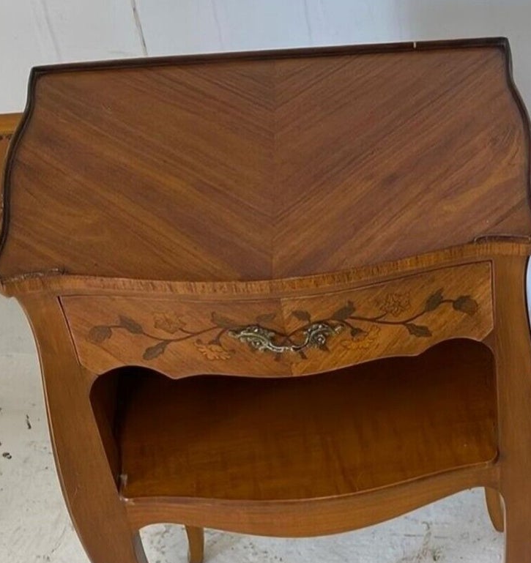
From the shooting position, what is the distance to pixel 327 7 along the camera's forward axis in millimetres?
1403

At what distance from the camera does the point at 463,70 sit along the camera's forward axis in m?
1.11

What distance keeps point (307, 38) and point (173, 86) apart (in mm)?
343

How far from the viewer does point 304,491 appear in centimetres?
105

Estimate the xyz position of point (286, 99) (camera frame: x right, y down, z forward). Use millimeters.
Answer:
(21, -186, 1106)

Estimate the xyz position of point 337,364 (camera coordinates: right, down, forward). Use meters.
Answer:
(0.06, 0.07, 0.94)

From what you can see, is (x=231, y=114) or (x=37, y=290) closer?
(x=37, y=290)

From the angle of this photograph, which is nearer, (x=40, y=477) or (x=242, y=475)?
(x=242, y=475)

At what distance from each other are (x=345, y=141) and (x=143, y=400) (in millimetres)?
349

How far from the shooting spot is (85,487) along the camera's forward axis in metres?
1.05

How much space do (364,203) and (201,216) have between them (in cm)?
14

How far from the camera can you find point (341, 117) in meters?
1.07

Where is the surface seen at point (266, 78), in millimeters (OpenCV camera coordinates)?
(1, -213, 1141)

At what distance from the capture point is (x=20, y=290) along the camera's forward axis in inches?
35.5

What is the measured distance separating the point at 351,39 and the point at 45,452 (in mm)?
808

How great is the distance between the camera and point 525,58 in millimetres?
1398

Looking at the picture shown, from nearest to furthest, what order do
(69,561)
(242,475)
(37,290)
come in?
(37,290) < (242,475) < (69,561)

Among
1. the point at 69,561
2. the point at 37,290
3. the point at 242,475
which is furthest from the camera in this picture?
the point at 69,561

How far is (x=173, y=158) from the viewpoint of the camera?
105 centimetres

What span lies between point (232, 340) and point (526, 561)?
461mm

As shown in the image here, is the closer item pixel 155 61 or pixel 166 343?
pixel 166 343

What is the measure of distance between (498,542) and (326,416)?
51 cm

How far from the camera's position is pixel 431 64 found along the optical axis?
1127 millimetres
